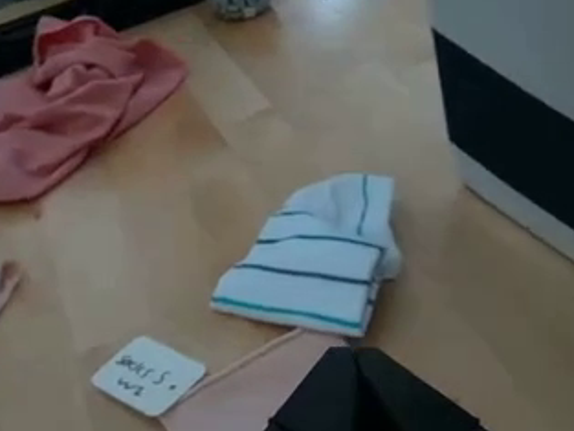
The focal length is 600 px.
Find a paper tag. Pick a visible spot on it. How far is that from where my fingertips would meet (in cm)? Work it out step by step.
Where the fingertips would meet: at (351, 369), depth ≈ 10.9 cm
Paper tag: at (147, 376), depth ≈ 28.1 cm
Forward = object depth − fingertip depth = 28.1 − 10.9 = 17.2 cm
Right of the fingertips ≈ -8.0 cm
Down from the fingertips ≈ 3.3 cm
Total distance = √(forward² + right² + down²) = √(17.2² + (-8.0)² + 3.3²) = 19.3 cm
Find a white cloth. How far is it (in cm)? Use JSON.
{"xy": [314, 268], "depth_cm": 28.5}
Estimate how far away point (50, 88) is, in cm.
45.7
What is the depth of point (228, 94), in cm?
45.3
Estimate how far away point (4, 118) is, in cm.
43.2
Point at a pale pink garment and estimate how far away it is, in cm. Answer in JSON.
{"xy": [48, 112], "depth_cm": 41.1}
